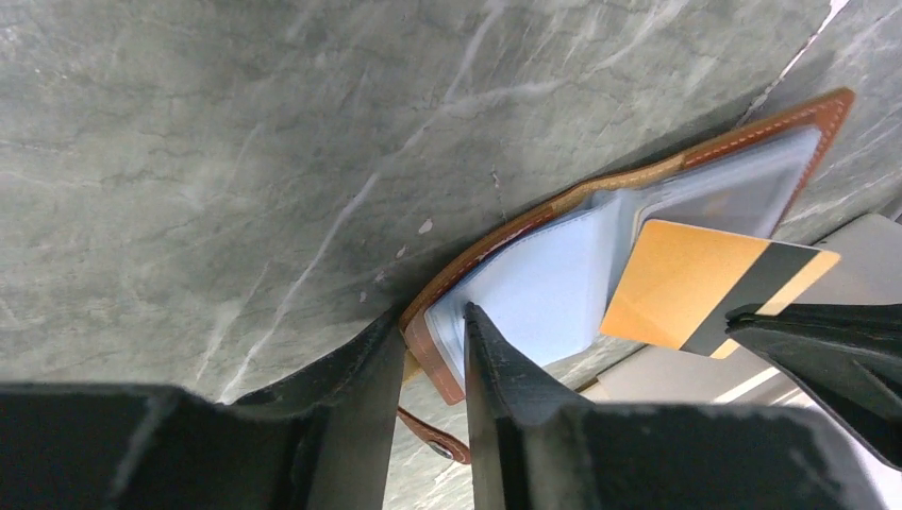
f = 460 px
Prompt: how much further forward from the fingertips to the brown leather wallet
(Unit: millimetres)
Response: I'd say 45 mm.

